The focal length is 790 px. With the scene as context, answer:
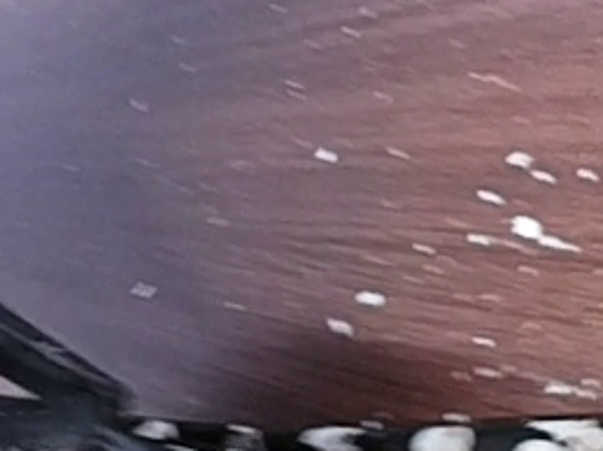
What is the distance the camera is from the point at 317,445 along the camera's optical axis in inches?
6.72

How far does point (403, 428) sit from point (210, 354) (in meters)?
0.065

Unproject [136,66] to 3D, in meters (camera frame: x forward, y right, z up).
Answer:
(0.276, -0.059, 0.057)

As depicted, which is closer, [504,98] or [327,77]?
[504,98]

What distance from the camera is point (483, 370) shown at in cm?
15.5

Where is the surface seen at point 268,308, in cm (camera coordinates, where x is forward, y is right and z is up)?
(19.8, -0.8, -2.1)

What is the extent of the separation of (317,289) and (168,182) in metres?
0.074

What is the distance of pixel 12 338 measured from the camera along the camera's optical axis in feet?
0.527

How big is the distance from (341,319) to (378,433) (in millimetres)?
31

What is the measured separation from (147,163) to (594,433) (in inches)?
6.61

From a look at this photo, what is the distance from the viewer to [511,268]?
158 mm

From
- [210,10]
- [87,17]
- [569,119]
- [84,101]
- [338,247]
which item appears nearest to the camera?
[569,119]

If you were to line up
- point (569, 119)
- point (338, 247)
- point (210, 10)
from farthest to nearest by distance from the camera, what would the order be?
1. point (210, 10)
2. point (338, 247)
3. point (569, 119)

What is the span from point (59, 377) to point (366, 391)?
0.220 feet

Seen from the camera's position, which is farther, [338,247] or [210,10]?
[210,10]

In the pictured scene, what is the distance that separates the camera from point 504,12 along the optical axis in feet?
0.580

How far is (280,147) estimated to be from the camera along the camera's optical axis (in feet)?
0.698

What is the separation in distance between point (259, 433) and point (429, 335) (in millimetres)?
50

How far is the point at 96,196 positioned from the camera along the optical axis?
0.267 metres

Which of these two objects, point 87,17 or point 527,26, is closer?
point 527,26

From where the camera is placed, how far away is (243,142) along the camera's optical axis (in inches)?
8.81

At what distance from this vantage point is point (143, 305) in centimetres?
23.3

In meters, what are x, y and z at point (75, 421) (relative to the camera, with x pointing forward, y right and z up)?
(0.169, -0.050, -0.044)
